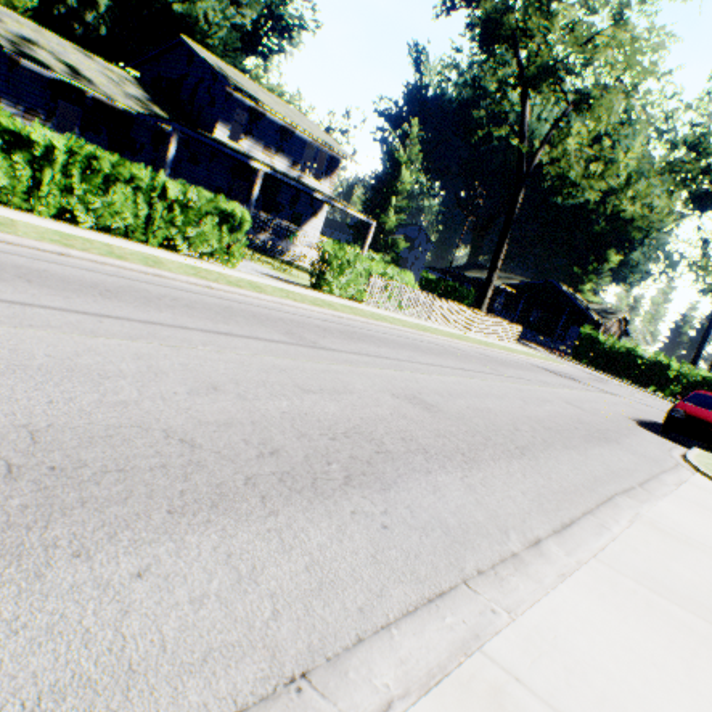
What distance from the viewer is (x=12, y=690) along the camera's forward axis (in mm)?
1629

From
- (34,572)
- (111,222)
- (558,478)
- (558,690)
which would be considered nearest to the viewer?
(34,572)

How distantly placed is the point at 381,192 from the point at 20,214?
56615 mm

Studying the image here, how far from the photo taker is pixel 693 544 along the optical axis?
510cm

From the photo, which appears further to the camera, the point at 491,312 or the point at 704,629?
the point at 491,312

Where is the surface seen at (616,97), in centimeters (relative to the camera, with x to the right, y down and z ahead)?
(1215, -1184, 2404)

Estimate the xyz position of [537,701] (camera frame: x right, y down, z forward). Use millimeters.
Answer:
(844, 1608, 2168)

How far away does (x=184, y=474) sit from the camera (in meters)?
3.28

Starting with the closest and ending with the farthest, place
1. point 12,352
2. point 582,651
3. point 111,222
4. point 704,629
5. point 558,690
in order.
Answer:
point 558,690 < point 582,651 < point 704,629 < point 12,352 < point 111,222

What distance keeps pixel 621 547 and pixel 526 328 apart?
5838 centimetres

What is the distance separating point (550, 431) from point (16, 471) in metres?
7.97

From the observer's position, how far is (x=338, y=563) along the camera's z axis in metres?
2.82

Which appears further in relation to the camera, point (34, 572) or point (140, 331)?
point (140, 331)

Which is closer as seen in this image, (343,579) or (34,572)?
(34,572)

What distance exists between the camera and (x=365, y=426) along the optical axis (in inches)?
216

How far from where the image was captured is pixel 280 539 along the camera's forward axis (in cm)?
290

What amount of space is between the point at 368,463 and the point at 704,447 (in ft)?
46.7

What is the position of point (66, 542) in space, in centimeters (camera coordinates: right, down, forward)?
(-128, 85, 237)

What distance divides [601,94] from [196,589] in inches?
1340

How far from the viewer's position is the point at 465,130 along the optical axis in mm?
73419

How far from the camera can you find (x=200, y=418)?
4248 millimetres

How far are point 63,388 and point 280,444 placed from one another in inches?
63.5

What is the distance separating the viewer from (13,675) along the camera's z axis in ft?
5.51
